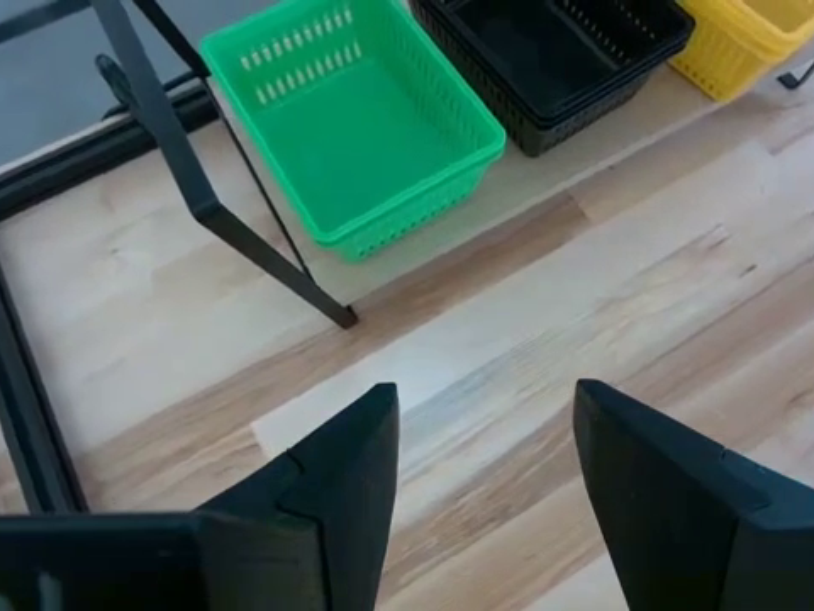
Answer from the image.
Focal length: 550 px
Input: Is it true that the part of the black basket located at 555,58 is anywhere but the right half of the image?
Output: no
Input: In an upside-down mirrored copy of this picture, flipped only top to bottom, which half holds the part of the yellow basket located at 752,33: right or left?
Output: right
